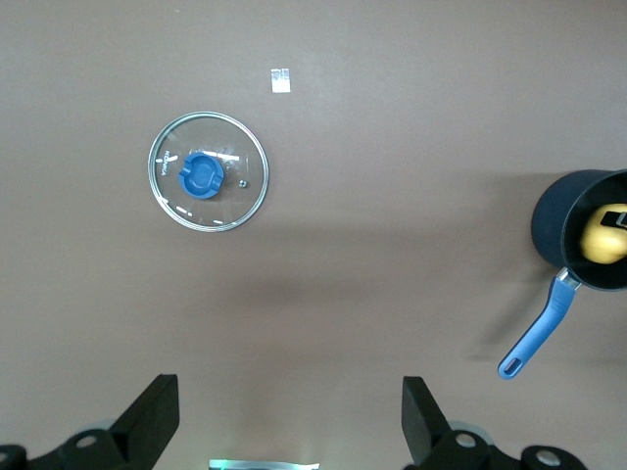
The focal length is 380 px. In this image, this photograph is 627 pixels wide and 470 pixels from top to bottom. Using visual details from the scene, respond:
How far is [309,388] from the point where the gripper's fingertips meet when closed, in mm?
518

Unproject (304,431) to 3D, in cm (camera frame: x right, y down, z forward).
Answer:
(-2.2, 33.9, 66.7)

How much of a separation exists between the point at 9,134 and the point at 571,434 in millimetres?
1038

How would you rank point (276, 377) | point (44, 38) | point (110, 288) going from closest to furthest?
1. point (44, 38)
2. point (110, 288)
3. point (276, 377)

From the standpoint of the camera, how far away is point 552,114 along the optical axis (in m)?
0.542

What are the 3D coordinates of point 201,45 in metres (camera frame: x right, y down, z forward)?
(-0.155, -0.260, 0.506)

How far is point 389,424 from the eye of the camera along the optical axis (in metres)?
0.668

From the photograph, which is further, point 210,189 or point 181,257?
point 181,257

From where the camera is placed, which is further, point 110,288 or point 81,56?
point 110,288

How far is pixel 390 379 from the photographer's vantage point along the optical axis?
645 mm

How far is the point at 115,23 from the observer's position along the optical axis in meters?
0.496

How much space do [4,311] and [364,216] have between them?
0.585m

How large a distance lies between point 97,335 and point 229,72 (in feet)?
1.507

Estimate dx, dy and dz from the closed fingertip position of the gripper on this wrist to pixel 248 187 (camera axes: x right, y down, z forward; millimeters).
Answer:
(-89, -138, 390)

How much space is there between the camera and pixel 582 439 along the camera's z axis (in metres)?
0.689

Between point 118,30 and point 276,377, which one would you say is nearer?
point 118,30

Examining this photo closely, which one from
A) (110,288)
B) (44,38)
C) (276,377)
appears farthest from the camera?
(276,377)

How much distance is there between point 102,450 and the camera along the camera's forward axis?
99 mm

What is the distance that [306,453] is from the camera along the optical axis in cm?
67.9

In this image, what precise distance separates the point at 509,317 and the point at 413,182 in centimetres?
28.3

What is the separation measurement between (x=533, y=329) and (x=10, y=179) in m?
0.772

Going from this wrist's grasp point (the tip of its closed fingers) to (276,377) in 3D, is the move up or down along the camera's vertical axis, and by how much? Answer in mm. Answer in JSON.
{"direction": "down", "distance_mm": 171}

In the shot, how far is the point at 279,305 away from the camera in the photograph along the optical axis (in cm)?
60.5

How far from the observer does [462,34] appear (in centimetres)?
51.2

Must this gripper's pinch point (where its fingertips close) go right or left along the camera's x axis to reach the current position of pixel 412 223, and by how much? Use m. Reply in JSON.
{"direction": "right", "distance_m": 0.157}

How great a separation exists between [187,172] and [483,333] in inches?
20.72

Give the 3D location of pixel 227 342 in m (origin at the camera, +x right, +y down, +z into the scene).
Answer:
(-0.145, 0.168, 0.619)
